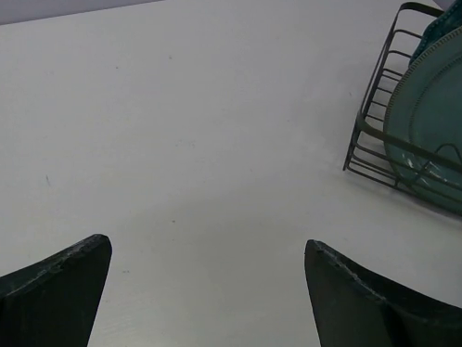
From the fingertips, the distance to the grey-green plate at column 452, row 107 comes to 14.4 in.
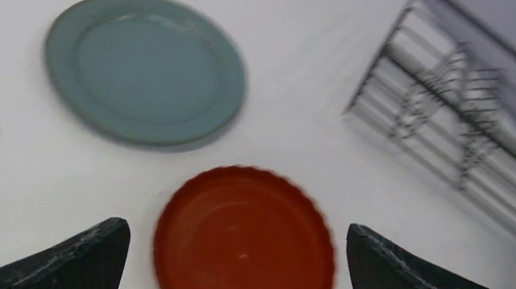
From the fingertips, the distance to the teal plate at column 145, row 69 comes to 13.9 in.
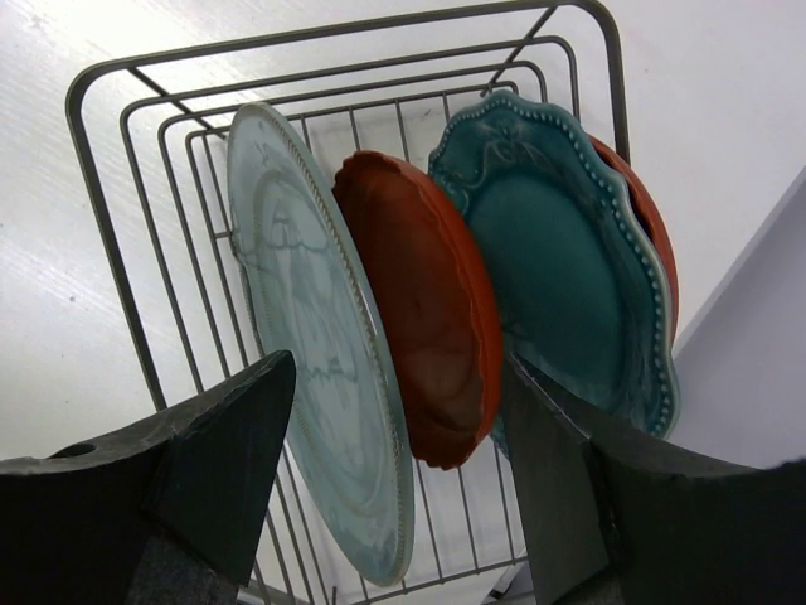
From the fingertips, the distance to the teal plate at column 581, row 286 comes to 4.6 in.
